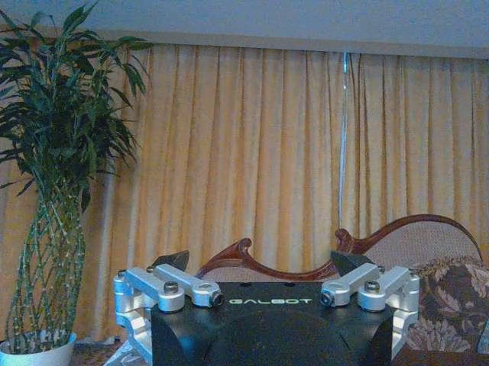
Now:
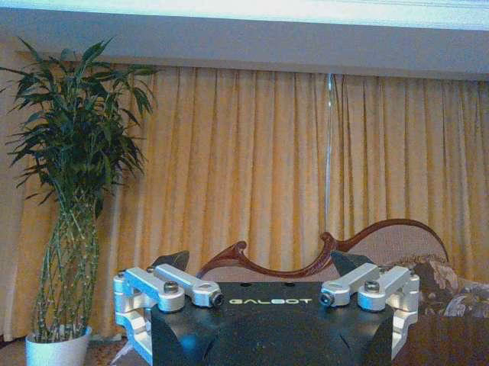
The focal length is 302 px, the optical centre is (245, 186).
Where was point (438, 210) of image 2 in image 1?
[465, 205]
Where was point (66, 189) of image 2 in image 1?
[46, 177]
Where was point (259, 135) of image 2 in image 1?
[266, 120]
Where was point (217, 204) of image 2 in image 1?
[219, 197]
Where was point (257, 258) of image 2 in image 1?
[263, 258]
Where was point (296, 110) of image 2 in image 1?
[307, 93]
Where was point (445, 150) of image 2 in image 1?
[474, 138]
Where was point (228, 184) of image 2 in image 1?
[231, 174]
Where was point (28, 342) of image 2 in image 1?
[1, 353]
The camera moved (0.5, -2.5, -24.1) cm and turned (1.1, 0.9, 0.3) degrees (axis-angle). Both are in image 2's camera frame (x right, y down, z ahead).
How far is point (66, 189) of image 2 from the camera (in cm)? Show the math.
Same point in image 1: (46, 177)
Lens distortion: small
Corrected for the turn = (46, 177) rotated by (-1.1, -0.9, -0.3) degrees = (39, 184)
Shift in x = 39 - 66 = -27 px
Pixels from centre = 39 - 245 = -206 px
Depth = (focal length · move right - pixels from centre · move ahead) / shift = (302 · 0.5 - (-206) · (-24.1)) / (-27) = (151 - 4964.6) / (-27) = -4813.6 / (-27) = 178.3 cm
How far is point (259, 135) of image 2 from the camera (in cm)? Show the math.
Same point in image 1: (266, 120)
Lens distortion: small
Corrected for the turn = (266, 120) rotated by (-1.1, -0.9, -0.3) degrees = (261, 126)
Shift in y = 126 - 135 = -9 px, too small to triangulate
Depth ≈ 256.4 cm
